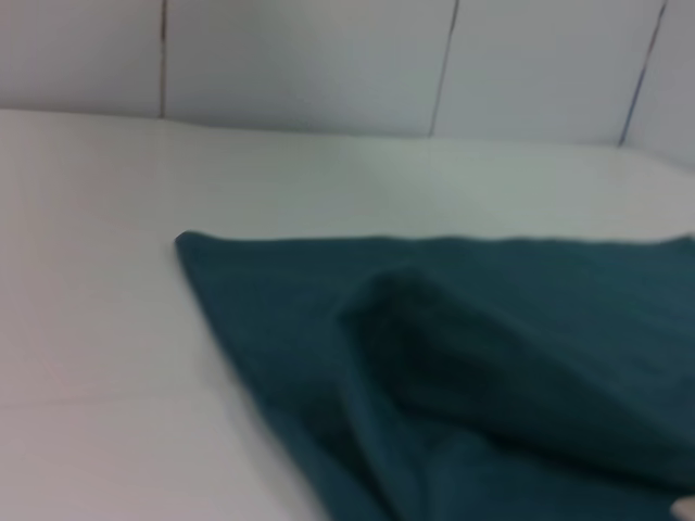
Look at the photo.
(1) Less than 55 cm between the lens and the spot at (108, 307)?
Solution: yep
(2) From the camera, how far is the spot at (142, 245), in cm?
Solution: 50.6
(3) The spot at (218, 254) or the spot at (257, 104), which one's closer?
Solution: spot at (218, 254)
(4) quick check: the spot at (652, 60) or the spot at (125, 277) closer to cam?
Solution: spot at (125, 277)
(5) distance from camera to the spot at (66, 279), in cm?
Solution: 44.1
